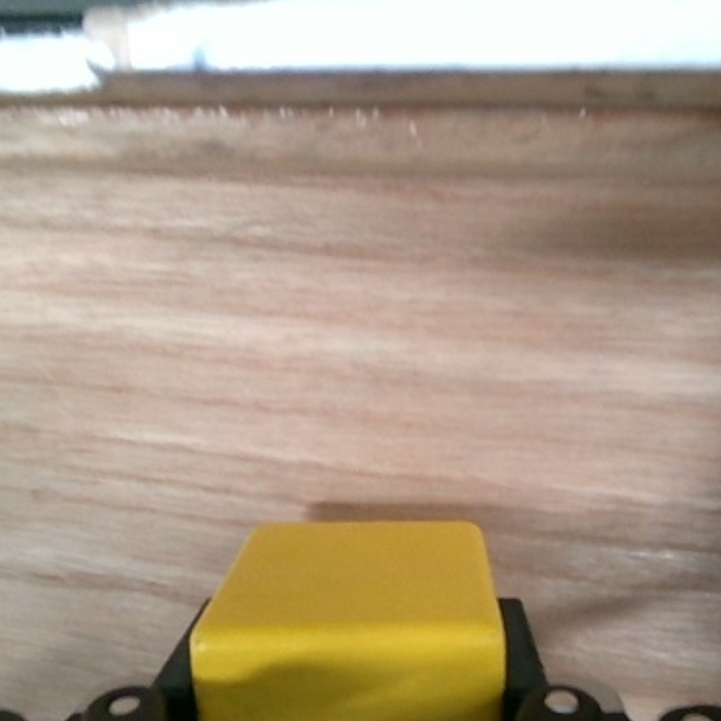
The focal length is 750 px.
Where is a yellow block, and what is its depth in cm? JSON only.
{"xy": [345, 646], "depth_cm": 11.3}
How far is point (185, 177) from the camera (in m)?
0.17
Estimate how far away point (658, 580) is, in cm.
18.0
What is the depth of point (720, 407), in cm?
16.8
